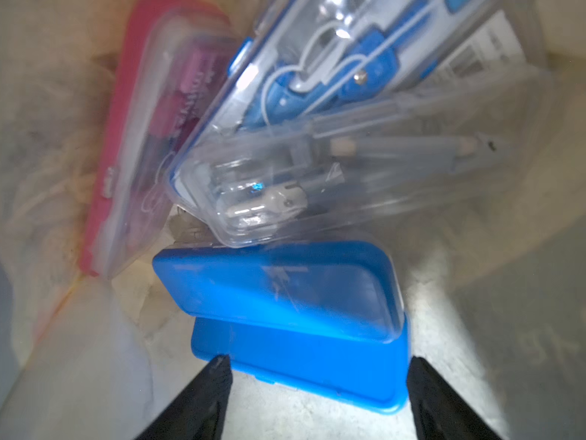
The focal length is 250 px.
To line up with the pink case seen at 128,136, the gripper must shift left.
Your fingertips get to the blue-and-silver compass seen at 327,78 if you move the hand 0 cm right, 9 cm up and 5 cm forward.
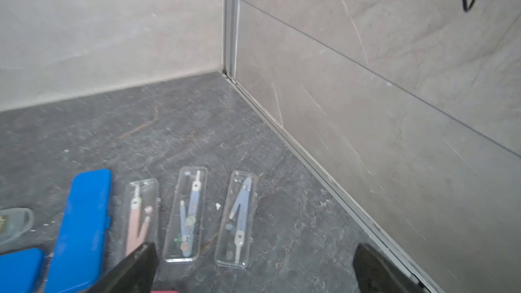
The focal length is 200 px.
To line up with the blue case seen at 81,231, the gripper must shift left.
